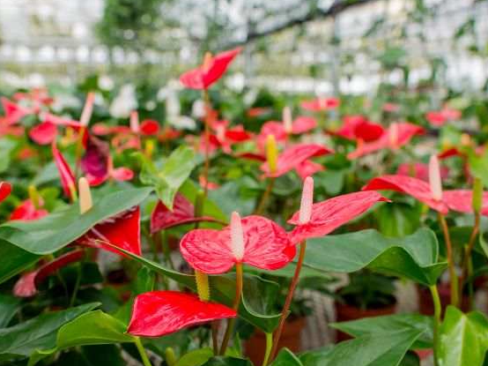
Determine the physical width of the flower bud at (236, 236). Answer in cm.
approx. 1.1 cm

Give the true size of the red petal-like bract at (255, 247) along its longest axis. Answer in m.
approx. 0.093 m

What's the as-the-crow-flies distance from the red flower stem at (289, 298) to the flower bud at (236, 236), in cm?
approx. 8.0 cm

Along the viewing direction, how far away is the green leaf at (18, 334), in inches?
approx. 29.5 in

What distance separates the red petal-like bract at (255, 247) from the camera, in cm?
approx. 67.1 cm

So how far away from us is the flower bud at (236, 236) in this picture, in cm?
approx. 63.8 cm

